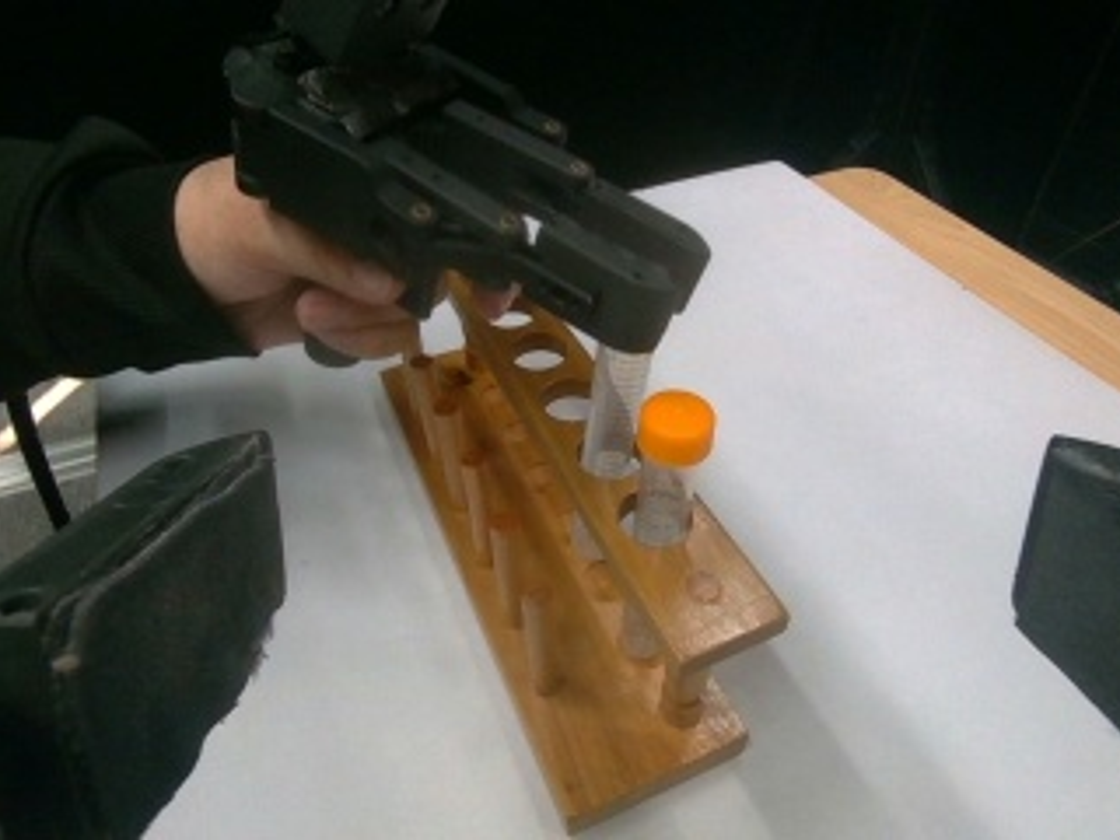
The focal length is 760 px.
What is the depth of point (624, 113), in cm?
130.2
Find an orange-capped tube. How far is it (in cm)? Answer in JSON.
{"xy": [677, 421], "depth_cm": 20.6}
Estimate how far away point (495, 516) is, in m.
0.254
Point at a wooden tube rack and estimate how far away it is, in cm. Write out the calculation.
Pixel: (628, 722)
Opposite edges: (511, 326), (697, 772)
Size in the image = √((697 - 511)² + (772 - 326)²) = 483 px
True size ≈ 17.4 cm
Distance from the camera = focal length · true size / size in the image = 760 · 17.4 / 483 = 27.4 cm
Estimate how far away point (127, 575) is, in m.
0.061
